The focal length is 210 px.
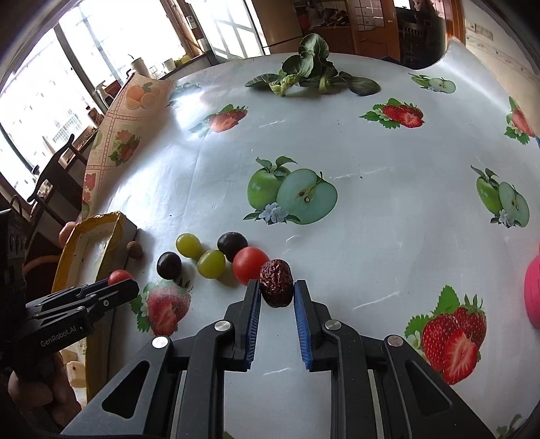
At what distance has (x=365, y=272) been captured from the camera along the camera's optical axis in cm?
14.4

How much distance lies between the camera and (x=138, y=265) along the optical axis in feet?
0.709

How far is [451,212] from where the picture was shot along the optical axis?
0.451 ft

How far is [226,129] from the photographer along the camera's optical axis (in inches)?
10.37

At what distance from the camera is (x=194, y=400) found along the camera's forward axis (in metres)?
0.039

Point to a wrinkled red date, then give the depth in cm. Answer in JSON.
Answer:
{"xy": [276, 282], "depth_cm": 11.9}

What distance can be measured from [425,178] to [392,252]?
3.57 inches

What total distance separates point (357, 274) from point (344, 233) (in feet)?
0.121

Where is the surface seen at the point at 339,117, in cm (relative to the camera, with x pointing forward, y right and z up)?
(22.7, 8.2, 14.6)

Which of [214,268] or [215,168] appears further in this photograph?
[215,168]

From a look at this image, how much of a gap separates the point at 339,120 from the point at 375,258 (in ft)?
0.590

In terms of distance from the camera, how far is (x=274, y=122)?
0.812 ft

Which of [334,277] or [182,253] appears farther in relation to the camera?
[182,253]

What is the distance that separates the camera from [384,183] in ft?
0.570

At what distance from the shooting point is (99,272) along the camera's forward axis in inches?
6.88

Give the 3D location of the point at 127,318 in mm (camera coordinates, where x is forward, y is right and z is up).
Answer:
(180, -172, -101)

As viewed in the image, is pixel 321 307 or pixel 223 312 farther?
pixel 223 312

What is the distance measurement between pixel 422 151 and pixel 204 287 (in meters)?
0.267
